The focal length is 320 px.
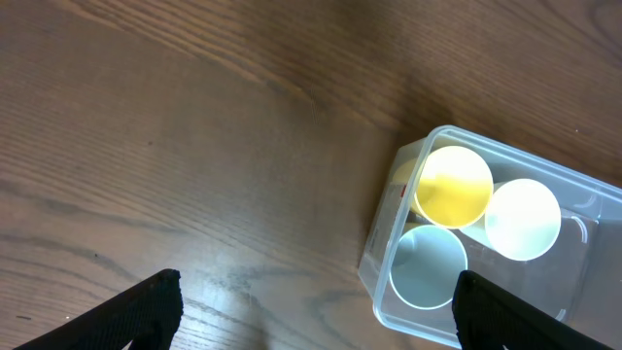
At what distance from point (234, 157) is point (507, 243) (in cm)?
28.6

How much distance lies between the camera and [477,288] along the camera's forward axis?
0.082 metres

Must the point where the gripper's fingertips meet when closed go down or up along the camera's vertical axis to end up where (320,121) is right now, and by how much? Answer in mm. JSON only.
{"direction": "up", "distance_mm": 97}

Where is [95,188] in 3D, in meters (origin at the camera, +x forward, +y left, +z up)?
(0.329, 0.228, -0.012)

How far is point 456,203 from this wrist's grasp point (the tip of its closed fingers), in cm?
24.0

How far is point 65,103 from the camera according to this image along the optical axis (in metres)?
0.324

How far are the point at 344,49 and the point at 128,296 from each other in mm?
347

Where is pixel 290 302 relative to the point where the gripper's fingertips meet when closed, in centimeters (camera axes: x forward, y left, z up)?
(26.2, 2.5, -10.9)

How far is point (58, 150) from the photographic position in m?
0.324

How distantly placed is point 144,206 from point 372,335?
11.69 inches

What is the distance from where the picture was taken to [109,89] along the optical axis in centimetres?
33.0

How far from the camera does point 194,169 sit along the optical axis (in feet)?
1.123

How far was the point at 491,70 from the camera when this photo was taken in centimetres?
38.7

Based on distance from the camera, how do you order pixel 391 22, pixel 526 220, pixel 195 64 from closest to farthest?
pixel 526 220 → pixel 195 64 → pixel 391 22

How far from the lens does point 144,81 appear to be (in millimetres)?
334

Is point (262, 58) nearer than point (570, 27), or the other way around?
point (262, 58)

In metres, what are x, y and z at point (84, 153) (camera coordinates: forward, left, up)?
(0.327, 0.239, 0.025)

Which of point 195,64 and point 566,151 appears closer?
point 195,64

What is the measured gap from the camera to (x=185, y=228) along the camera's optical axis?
342 millimetres

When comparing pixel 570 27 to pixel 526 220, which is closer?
pixel 526 220

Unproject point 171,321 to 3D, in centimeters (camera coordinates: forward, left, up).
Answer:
(9.1, 4.1, -4.2)

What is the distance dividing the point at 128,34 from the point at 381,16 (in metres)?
0.281

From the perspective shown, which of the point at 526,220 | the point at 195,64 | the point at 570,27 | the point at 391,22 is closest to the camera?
the point at 526,220

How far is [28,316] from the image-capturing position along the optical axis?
0.322m

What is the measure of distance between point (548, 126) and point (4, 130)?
61.9 cm

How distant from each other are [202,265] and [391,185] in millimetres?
226

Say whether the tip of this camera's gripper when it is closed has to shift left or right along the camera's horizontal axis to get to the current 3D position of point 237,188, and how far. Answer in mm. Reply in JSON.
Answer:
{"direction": "left", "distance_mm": 82}
